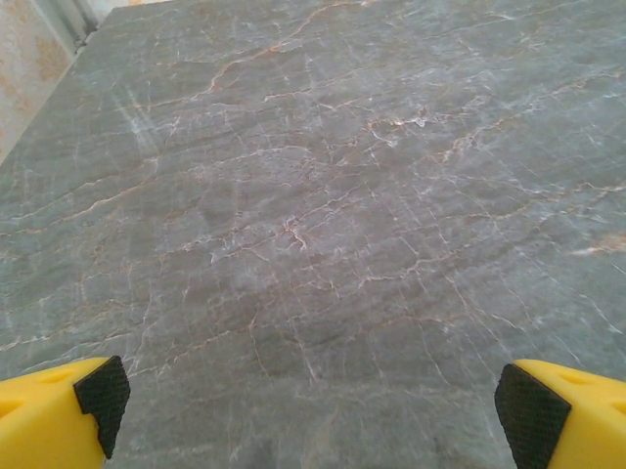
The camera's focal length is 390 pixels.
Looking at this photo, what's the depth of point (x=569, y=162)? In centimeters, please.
about 20.7cm
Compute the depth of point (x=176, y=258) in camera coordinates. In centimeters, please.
about 20.8cm
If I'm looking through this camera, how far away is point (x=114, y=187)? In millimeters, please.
about 248mm
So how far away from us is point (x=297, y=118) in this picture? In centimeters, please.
about 26.1cm
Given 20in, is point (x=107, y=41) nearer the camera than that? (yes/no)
yes
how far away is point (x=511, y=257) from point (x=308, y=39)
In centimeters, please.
about 24.0cm
